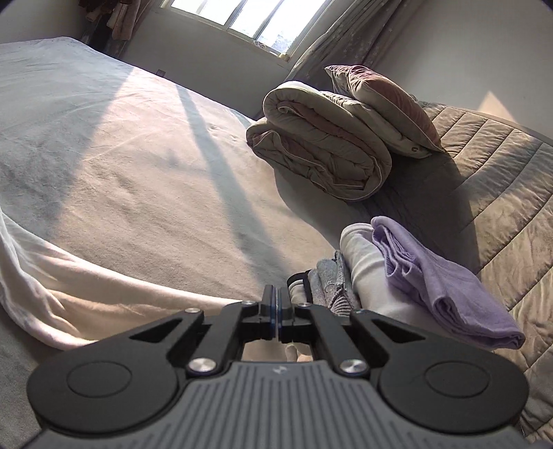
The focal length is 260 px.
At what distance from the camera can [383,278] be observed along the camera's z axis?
0.20 metres

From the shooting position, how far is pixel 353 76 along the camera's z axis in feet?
2.76

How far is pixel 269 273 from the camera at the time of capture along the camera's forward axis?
1.174 ft

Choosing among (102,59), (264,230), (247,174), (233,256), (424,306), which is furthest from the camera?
(102,59)

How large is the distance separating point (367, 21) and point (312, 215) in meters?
2.21

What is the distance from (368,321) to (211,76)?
2.44 m

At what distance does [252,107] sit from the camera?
2.15 metres

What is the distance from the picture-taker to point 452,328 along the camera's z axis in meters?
0.16

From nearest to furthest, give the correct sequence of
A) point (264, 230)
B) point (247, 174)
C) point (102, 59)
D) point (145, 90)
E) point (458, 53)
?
point (264, 230) < point (247, 174) < point (145, 90) < point (102, 59) < point (458, 53)

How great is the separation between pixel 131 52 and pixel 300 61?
1.59 m

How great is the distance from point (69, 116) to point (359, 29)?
233.9 cm

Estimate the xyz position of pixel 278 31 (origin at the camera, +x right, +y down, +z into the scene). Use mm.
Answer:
(9, -1896, 1922)

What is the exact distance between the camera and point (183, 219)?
0.35 metres

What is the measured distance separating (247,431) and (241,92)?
2.42 meters

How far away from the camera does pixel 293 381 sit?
52mm

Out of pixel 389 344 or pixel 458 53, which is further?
pixel 458 53

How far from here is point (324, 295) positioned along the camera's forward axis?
25.0cm

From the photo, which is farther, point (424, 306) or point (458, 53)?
point (458, 53)

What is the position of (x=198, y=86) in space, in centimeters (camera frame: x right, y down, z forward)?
(-72.2, -129.7, 200.0)

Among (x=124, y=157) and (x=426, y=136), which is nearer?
(x=124, y=157)

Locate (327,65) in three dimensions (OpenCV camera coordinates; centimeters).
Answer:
(42.9, -142.0, 186.9)

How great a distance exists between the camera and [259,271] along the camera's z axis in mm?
351

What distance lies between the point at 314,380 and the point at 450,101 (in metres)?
1.47
